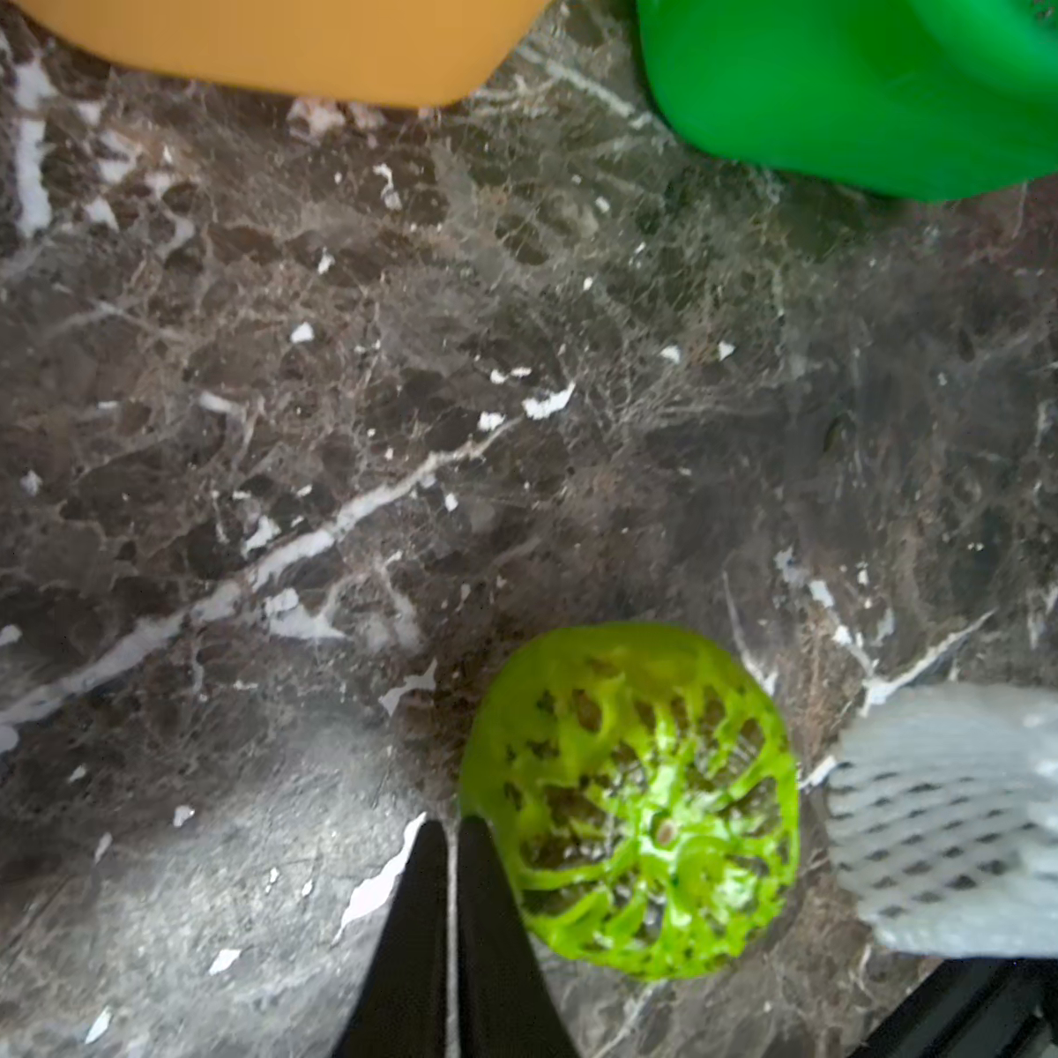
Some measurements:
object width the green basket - 70 millimeters
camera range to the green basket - 114 millimeters
